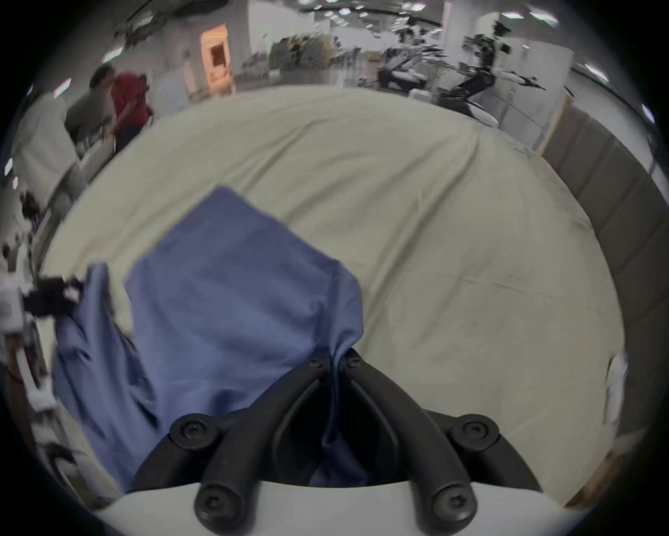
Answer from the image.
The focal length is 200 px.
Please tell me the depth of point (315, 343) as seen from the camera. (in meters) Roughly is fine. 0.12 meters
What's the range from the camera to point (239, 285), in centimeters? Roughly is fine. 14 centimeters
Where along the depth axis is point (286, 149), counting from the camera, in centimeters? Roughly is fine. 25 centimeters
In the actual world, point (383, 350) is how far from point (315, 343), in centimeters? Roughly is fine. 5 centimeters
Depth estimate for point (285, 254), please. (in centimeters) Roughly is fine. 16 centimeters
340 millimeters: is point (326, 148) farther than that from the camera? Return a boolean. False
